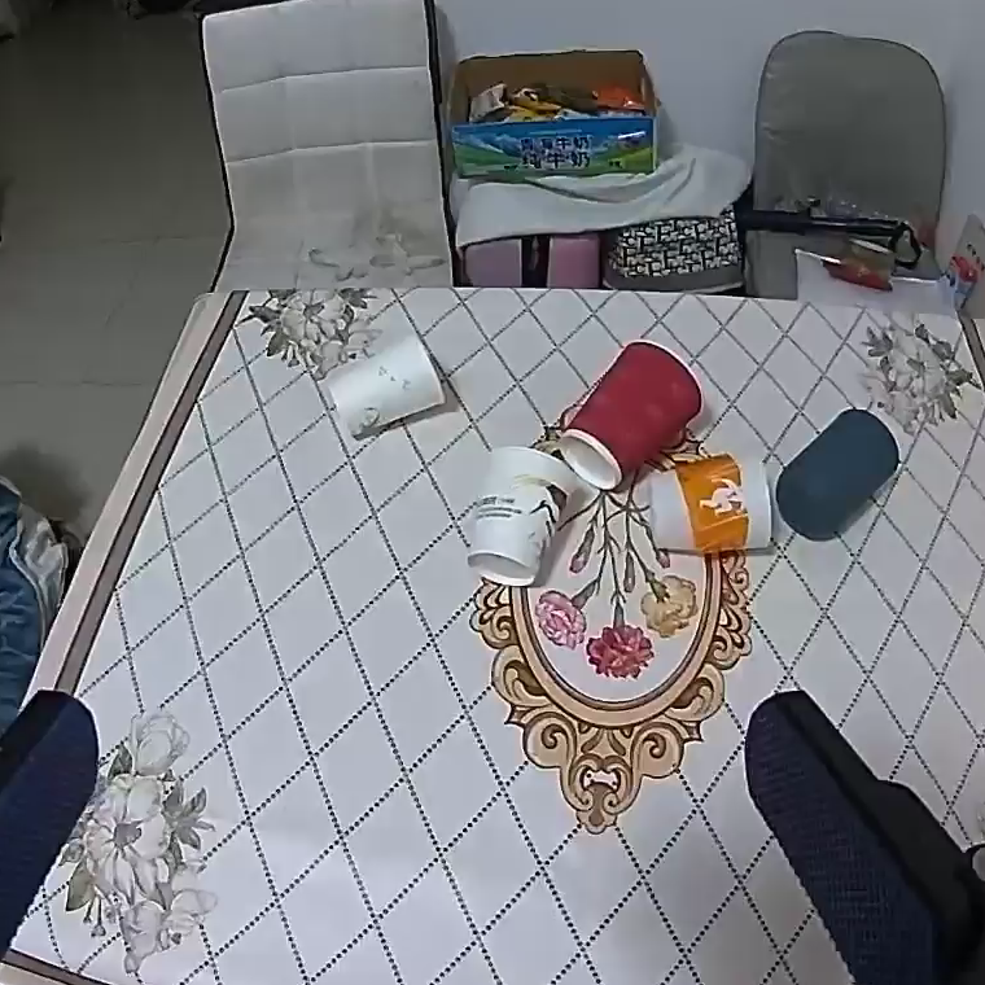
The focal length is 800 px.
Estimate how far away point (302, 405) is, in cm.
75.8
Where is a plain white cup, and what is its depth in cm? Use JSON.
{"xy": [388, 385], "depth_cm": 69.2}
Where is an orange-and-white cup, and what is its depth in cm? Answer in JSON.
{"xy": [716, 502], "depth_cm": 56.6}
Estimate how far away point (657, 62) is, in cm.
129.0
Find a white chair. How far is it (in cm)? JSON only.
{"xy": [320, 140], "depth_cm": 134.3}
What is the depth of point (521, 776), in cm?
52.2
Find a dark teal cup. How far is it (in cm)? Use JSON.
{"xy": [835, 475], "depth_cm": 58.4}
